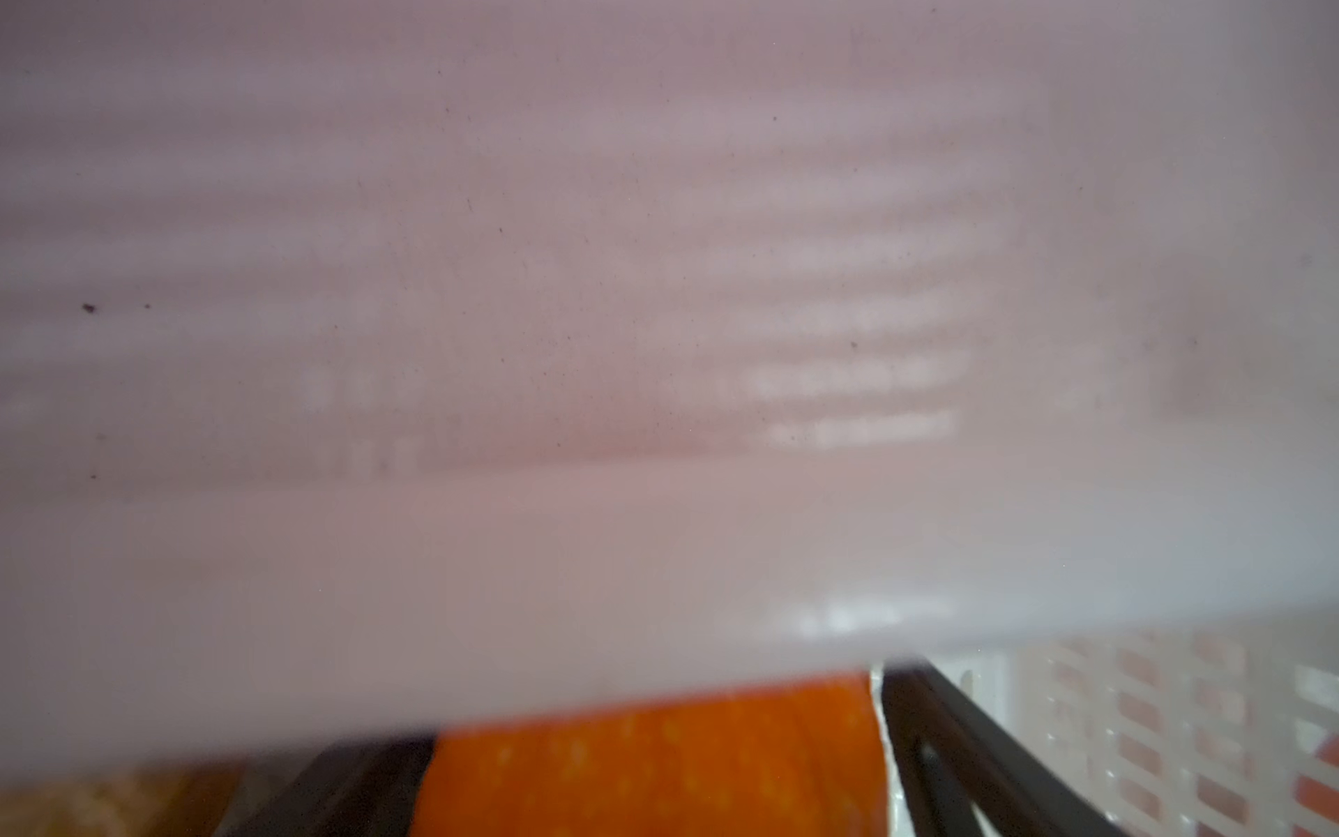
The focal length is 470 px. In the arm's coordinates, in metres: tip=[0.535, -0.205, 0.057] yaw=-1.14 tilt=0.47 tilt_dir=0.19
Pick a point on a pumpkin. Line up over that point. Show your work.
Pumpkin: pixel (546, 782)
Going straight down, the gripper lands at: (653, 606)
Error right in the image ≈ -0.019 m
Error up in the image ≈ 0.008 m (measured parallel to the ground, though from here the point appears below the landing spot)
Image right, in the arm's axes = (cos(yaw), sin(yaw)) = (cos(-1.14), sin(-1.14)) = (0.418, -0.909)
Image up, in the arm's axes = (-sin(yaw), cos(yaw)) = (0.909, 0.418)
Move = error right * image right + error up * image up = -0.019 * (0.418, -0.909) + 0.008 * (0.909, 0.418) = (-0.001, 0.021) m
New position = tip + move = (0.535, -0.205) + (-0.001, 0.021) = (0.534, -0.184) m
Length of the move = sqrt((-0.001)^2 + 0.021^2) = 0.021 m
Lined up before the move (within 0.02 m)? 0.021 >= 0.02, so no
